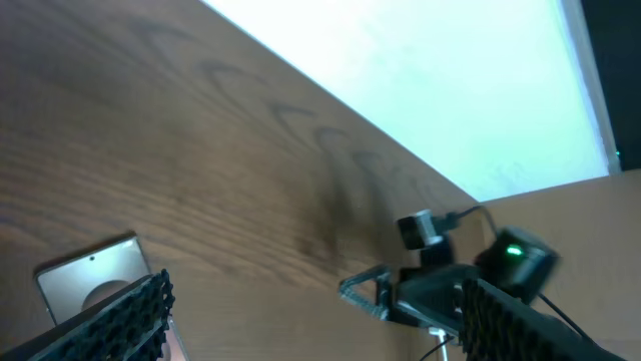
<question>In image terms, is the green light located at (515, 250) left of the end effector?</question>
<answer>nope</answer>
<question>What distance along the pointing axis separates the jaws from the green light located at (515, 250)? In millimeters, please.</question>
<answer>216</answer>
